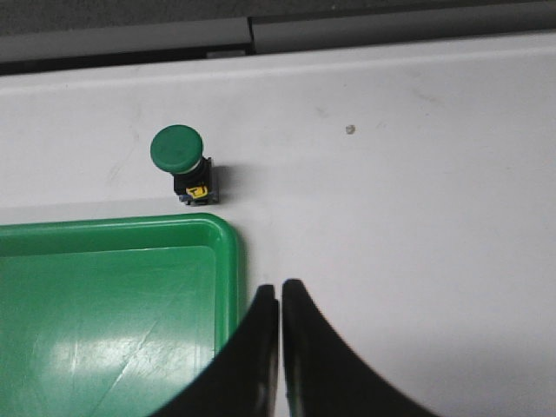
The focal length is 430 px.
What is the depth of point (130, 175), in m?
0.384
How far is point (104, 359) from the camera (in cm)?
32.4
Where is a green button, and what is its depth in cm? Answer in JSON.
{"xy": [176, 147], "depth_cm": 30.6}
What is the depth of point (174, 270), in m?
0.347
